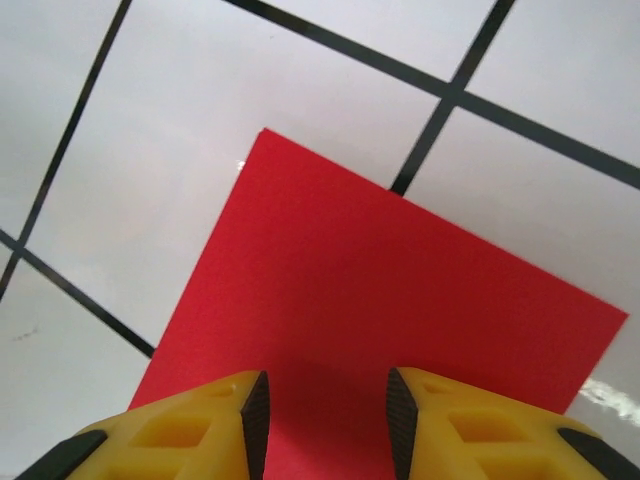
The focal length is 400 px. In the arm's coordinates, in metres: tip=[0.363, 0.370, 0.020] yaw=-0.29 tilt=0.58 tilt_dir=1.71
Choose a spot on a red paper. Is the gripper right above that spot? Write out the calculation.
Red paper: pixel (380, 280)
Going straight down, the gripper lands at: (335, 382)
Offset right in the picture ≈ 0.012 m
Offset up in the picture ≈ 0.026 m
Picture right, in the arm's axes = (cos(yaw), sin(yaw)) = (cos(-0.29), sin(-0.29)) = (0.958, -0.286)
Picture up, in the arm's axes = (-sin(yaw), cos(yaw)) = (0.286, 0.958)
Move = offset right × picture right + offset up × picture up = 0.012 × (0.958, -0.286) + 0.026 × (0.286, 0.958) = (0.019, 0.021) m
Target = tip + move = (0.363, 0.370) + (0.019, 0.021) = (0.382, 0.391) m
Length of the move = √(0.019² + 0.021²) = 0.028 m
Lined up (within 0.02 m)? 0.028 ≥ 0.02, so no
